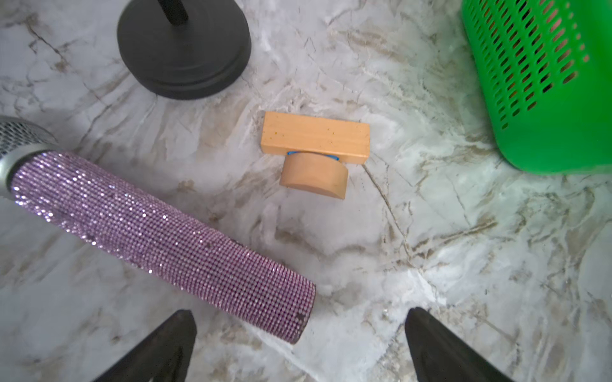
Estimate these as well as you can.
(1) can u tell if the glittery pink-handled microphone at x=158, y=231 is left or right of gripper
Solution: left
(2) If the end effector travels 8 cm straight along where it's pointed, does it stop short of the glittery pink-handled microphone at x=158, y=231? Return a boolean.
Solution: false
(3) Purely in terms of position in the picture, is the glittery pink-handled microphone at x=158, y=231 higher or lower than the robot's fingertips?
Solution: higher
